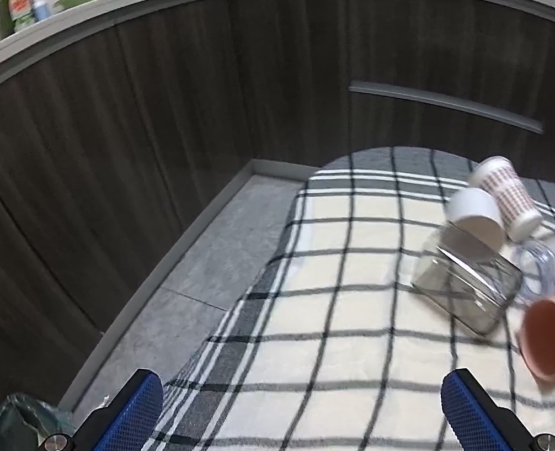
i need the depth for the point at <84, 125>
25.2 in
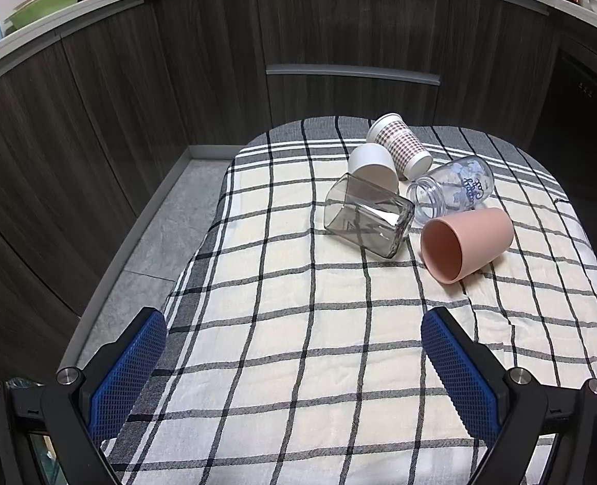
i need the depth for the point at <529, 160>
19.0 in
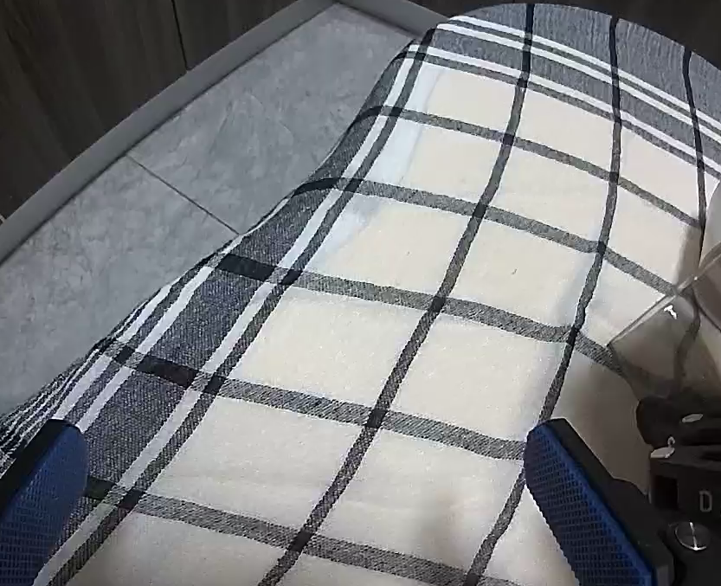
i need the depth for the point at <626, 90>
11.9 in
